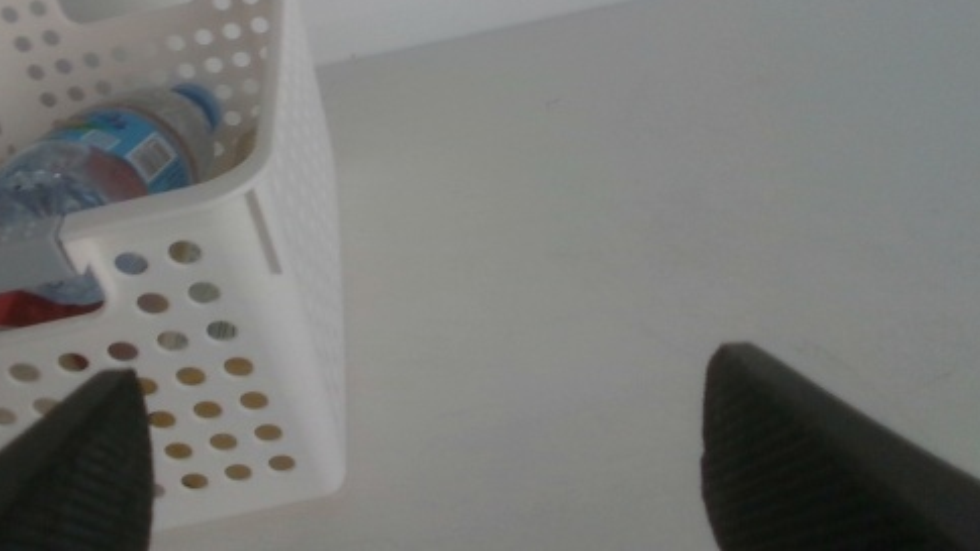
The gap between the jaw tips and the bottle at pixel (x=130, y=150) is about 282 mm.
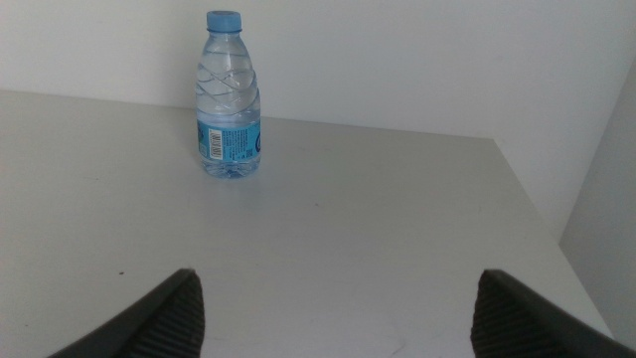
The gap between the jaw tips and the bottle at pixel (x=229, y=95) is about 365 mm.
